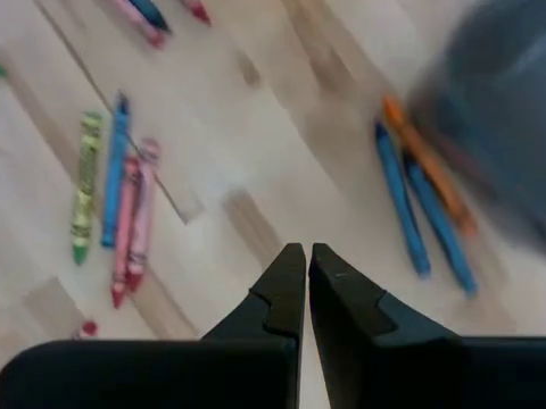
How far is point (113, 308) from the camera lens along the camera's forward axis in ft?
0.76

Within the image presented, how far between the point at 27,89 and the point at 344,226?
21.0 centimetres

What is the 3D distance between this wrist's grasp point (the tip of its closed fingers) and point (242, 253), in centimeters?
11.9

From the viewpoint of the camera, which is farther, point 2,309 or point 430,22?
point 2,309

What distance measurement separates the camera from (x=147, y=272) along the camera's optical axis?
22.8cm

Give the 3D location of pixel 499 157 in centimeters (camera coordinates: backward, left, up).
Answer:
(-20.8, -12.9, 2.7)

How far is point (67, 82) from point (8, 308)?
0.485 feet

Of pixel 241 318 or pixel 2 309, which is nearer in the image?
pixel 241 318

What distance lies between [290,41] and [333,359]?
0.610 ft

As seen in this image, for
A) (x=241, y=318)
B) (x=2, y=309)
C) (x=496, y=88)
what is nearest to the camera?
(x=241, y=318)

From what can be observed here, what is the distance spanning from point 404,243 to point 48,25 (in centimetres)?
25.1

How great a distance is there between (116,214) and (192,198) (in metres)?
0.05

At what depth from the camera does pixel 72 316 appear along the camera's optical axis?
0.767 ft

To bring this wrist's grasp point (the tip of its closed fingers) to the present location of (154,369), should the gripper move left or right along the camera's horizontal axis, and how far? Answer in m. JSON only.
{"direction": "left", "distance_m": 0.023}

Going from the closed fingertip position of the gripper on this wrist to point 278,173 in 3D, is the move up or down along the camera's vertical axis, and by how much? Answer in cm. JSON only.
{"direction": "up", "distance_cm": 3.6}

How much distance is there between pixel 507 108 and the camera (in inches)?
8.12

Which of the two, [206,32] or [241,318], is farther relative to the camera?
[206,32]

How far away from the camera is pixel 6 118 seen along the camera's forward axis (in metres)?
0.23

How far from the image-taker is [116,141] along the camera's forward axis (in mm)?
219

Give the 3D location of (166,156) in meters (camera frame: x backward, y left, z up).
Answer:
(-0.223, 0.064, 0.029)

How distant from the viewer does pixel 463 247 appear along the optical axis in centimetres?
21.4

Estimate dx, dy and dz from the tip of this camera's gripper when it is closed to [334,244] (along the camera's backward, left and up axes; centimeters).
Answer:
(-11.0, -2.5, -0.6)

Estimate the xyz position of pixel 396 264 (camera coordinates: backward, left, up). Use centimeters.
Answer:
(-21.8, -7.3, -3.5)

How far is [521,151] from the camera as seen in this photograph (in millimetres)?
207

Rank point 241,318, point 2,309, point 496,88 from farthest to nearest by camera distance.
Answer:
point 2,309 → point 496,88 → point 241,318

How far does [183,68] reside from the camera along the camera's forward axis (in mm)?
219

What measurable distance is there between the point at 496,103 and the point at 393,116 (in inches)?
2.33
